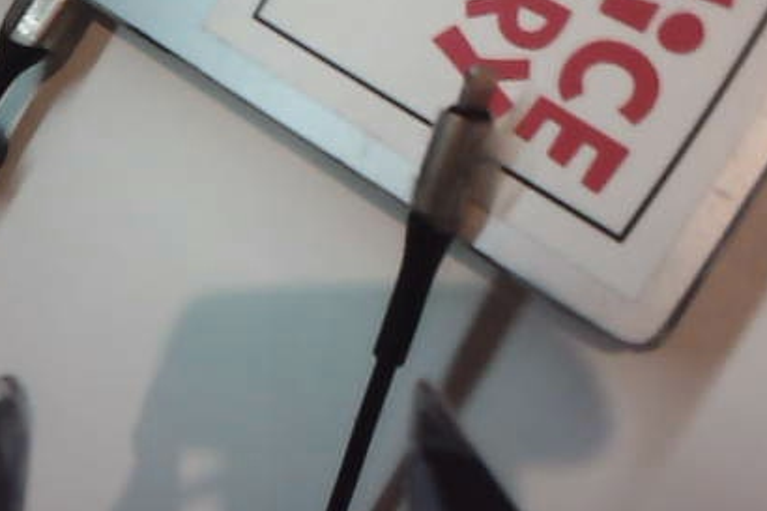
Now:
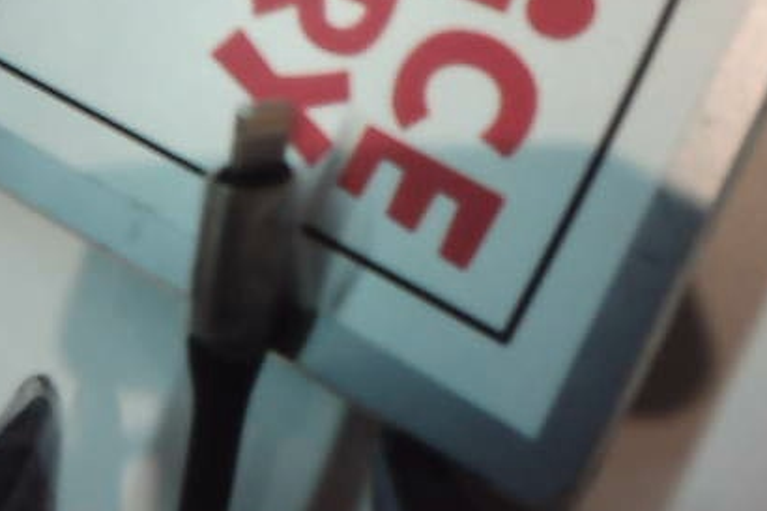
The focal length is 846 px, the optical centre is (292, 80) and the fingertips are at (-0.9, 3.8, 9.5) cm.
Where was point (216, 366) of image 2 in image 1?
[429, 232]
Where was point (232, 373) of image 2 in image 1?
[436, 242]
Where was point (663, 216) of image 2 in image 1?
[734, 170]
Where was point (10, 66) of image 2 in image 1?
[284, 33]
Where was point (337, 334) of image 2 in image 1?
[504, 228]
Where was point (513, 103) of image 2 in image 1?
[642, 91]
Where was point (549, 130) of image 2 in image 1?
[664, 110]
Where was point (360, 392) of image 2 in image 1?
[516, 265]
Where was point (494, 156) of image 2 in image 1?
[626, 123]
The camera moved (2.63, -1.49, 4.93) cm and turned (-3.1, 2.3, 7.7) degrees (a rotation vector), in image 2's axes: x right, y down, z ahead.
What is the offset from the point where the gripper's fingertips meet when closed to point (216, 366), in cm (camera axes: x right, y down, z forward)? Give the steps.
Same point in image 1: (429, 232)
Lens distortion: small
Without the rotation = (429, 232) rotated by (3.1, -2.3, -7.7) degrees = (409, 167)
Parallax in y = 167 − 366 = -199 px
Pixels from centre = 167 − 80 = 87 px
Depth = (focal length × move down − pixels from centre × move ahead) / parallax = (846 × (-1.49) − 87 × 4.93) / (-199) = (-1260.54 − 428.91) / (-199) = -1689.45 / (-199) = 8.5 cm
Right of the camera = (x − centre x) × depth / focal length = (216 − 292) × 8.5 / 846 = -0.8 cm
Down from the camera = (y − centre y) × depth / focal length = (366 − 80) × 8.5 / 846 = 2.9 cm
From the fingertips = (right, down, depth) − fingertips = (-0.8, 2.9, 8.5) − (-0.9, 3.8, 9.5) = (0.1, -0.9, -1.0) cm
Would closing now pinch that exact spot? maybe
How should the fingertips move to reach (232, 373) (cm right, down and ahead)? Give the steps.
Same point in image 1: (436, 242)
Lens distortion: small
Without the rotation = (436, 242) rotated by (3.1, -2.3, -7.7) degrees = (417, 176)
Parallax in y = 176 − 373 = -197 px
Pixels from centre = 176 − 80 = 96 px
Depth = (focal length × move down − pixels from centre × move ahead) / parallax = (846 × (-1.49) − 96 × 4.93) / (-197) = (-1260.54 − 473.28) / (-197) = -1733.82 / (-197) = 8.8 cm
Right of the camera = (x − centre x) × depth / focal length = (232 − 292) × 8.8 / 846 = -0.6 cm
Down from the camera = (y − centre y) × depth / focal length = (373 − 80) × 8.8 / 846 = 3.0 cm
From the fingertips = (right, down, depth) − fingertips = (-0.6, 3.0, 8.8) − (-0.9, 3.8, 9.5) = (0.3, -0.8, -0.7) cm
Would closing now pinch that exact spot? maybe
